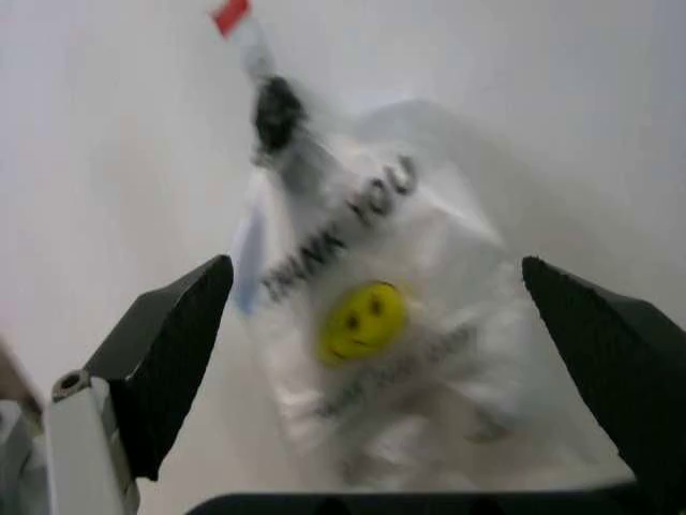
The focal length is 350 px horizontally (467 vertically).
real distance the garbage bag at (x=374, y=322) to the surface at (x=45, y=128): 0.572 meters
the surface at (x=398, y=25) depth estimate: 0.374 meters
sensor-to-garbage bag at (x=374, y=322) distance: 0.407 meters
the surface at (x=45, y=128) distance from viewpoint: 0.552 meters
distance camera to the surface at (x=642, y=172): 0.352 meters
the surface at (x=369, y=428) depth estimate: 0.438 meters
